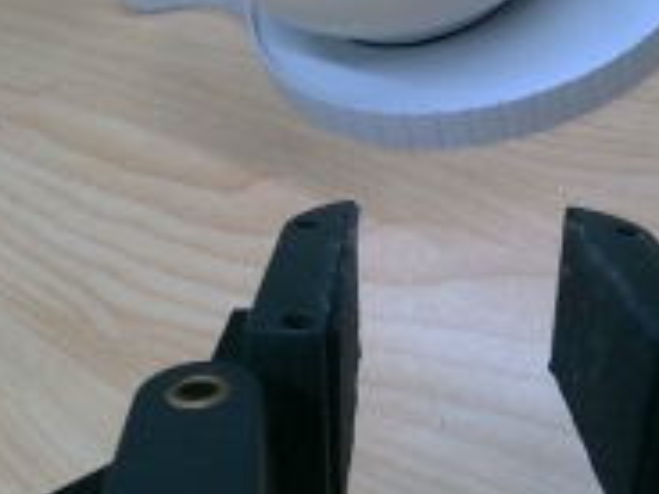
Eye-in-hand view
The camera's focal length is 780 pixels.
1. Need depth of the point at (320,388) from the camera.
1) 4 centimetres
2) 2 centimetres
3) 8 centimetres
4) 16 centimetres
3)
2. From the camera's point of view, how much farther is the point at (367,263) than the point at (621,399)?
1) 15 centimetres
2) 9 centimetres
1)
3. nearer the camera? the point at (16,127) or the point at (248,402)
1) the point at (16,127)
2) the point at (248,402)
2)
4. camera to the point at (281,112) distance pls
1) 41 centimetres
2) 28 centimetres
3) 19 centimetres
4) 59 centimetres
2)
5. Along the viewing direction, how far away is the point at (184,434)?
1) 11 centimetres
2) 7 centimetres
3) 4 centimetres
2)
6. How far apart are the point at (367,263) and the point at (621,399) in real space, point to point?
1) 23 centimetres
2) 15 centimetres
2)
